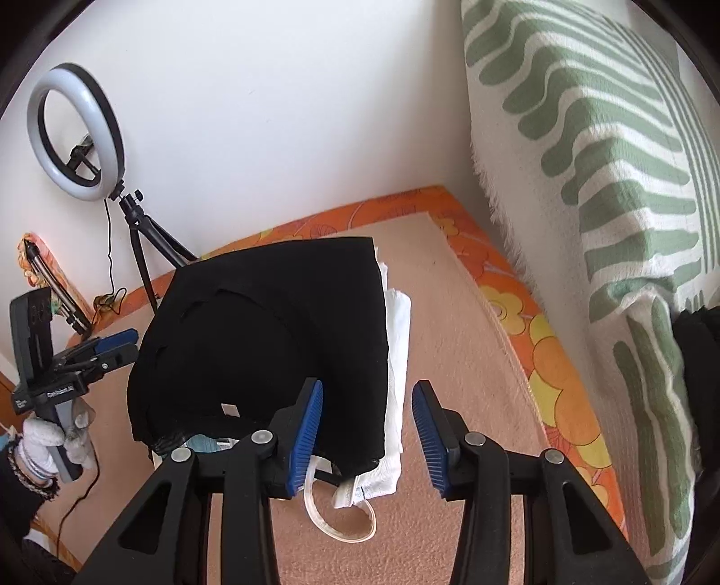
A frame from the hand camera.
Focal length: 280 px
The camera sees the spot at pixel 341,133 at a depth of 34.7 cm.
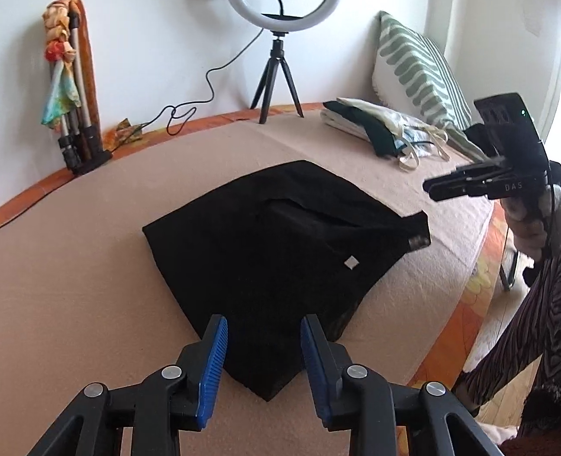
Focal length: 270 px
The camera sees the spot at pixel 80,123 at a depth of 33.4 cm.
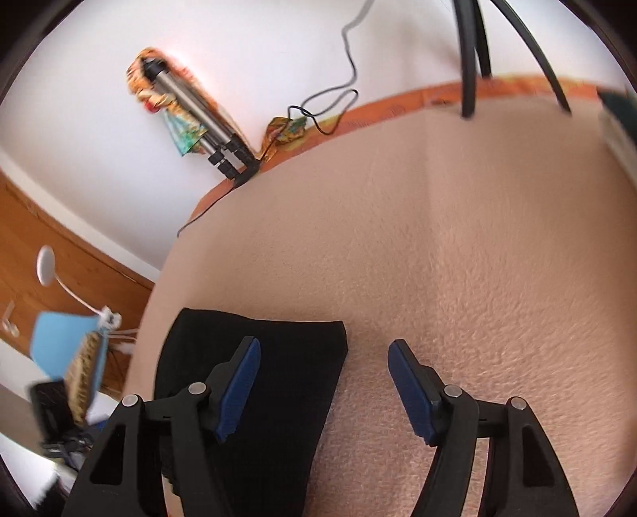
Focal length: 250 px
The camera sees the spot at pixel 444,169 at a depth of 16.7 cm.
